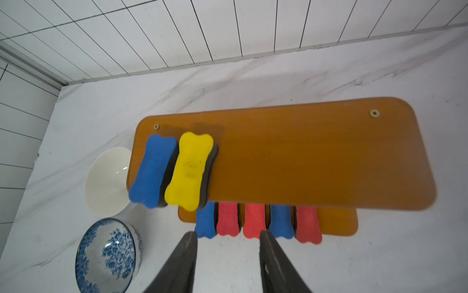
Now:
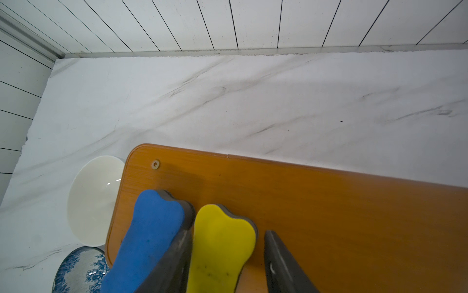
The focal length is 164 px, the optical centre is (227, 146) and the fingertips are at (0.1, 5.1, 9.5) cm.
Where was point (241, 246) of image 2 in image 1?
[206, 146]
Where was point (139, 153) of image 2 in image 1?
[144, 122]
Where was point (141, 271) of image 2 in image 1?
[153, 177]
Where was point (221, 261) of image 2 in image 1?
[196, 157]
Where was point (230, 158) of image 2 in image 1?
[203, 113]
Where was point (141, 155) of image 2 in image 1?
[146, 123]
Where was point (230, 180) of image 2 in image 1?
[203, 126]
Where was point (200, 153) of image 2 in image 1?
[184, 116]
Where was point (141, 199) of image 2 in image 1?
[150, 140]
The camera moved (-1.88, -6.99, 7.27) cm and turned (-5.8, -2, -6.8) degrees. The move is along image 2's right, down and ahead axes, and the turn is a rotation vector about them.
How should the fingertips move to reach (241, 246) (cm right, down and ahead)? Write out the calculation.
Same point in image 1: (206, 146)
Lens distortion: small
Corrected for the turn = (206, 146) rotated by (5.8, 2, 6.8) degrees = (213, 127)
Disparity in y = 127 − 246 = -119 px
Pixels from centre = 127 − 146 = -19 px
Depth = (focal length × move down − pixels from centre × move ahead) ÷ disparity = (164 × (-6.99) − (-19) × 7.27) ÷ (-119) = (-1146.36 − (-138.13)) ÷ (-119) = -1008.23 ÷ (-119) = 8.5 cm
Right of the camera ≈ 0.7 cm
Down from the camera ≈ 4.8 cm
From the fingertips = (right, down, depth) − fingertips = (0.7, 4.8, 8.5) − (0.1, 5.1, 9.5) = (0.6, -0.3, -1.0) cm
Between the fingers? yes
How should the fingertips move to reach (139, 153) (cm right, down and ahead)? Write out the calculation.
Same point in image 1: (144, 122)
Lens distortion: small
Corrected for the turn = (144, 122) rotated by (5.8, 2, 6.8) degrees = (154, 96)
Disparity in y = 96 − 153 = -57 px
Pixels from centre = 96 − 146 = -50 px
Depth = (focal length × move down − pixels from centre × move ahead) ÷ disparity = (164 × (-6.99) − (-50) × 7.27) ÷ (-57) = (-1146.36 − (-363.5)) ÷ (-57) = -782.86 ÷ (-57) = 13.7 cm
Right of the camera = (x − centre x) × depth ÷ focal length = (139 − 227) × 13.7 ÷ 164 = -7.4 cm
Down from the camera = (y − centre y) × depth ÷ focal length = (153 − 146) × 13.7 ÷ 164 = 0.6 cm
From the fingertips = (right, down, depth) − fingertips = (-7.4, 0.6, 13.7) − (0.1, 5.1, 9.5) = (-7.5, -4.5, 4.2) cm
Between the fingers? no
